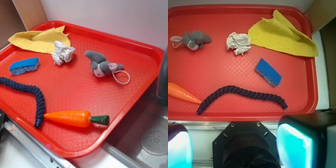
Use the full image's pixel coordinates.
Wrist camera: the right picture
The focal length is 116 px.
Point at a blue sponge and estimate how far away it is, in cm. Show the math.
Location: (268, 72)
Endpoints: (258, 63), (279, 83)
Apparent size = √((279 − 258)² + (83 − 63)²) = 29 px
Real size ≈ 7.1 cm
Distance from the camera = focal length × real size ÷ apparent size = 116 × 7.1 ÷ 29 = 28.4 cm
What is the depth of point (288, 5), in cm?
29.0
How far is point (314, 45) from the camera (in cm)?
27.0
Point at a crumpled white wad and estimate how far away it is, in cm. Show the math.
Location: (238, 42)
Endpoints: (226, 43), (250, 44)
Apparent size = √((250 − 226)² + (44 − 43)²) = 24 px
Real size ≈ 5.4 cm
Distance from the camera = focal length × real size ÷ apparent size = 116 × 5.4 ÷ 24 = 26.1 cm
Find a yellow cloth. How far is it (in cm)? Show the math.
Location: (279, 35)
Endpoints: (254, 24), (311, 40)
Apparent size = √((311 − 254)² + (40 − 24)²) = 59 px
Real size ≈ 14.3 cm
Distance from the camera = focal length × real size ÷ apparent size = 116 × 14.3 ÷ 59 = 28.1 cm
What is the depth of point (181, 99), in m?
0.279
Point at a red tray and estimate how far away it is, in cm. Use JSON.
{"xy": [234, 117], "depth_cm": 26.0}
